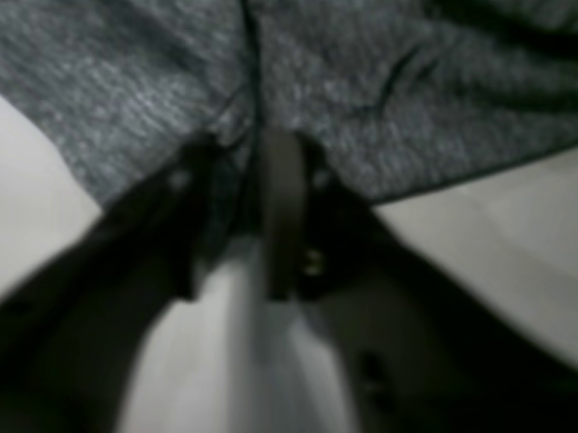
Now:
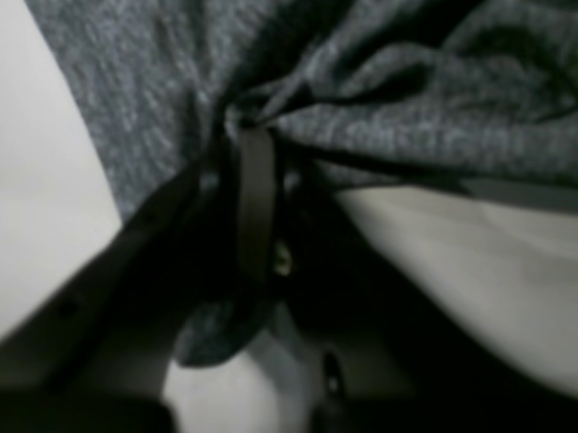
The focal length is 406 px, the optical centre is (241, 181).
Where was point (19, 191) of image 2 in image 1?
out of view
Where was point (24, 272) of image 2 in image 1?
out of view
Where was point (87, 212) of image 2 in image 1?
out of view
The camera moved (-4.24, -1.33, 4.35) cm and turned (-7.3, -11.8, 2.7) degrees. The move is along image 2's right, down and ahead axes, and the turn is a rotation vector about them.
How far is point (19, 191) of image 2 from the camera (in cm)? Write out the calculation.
Same point in image 1: out of view, so can't triangulate
Depth by eye ≈ 16.8 cm
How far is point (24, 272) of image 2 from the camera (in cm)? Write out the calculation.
Same point in image 1: out of view, so can't triangulate
Depth by eye ≈ 17.6 cm
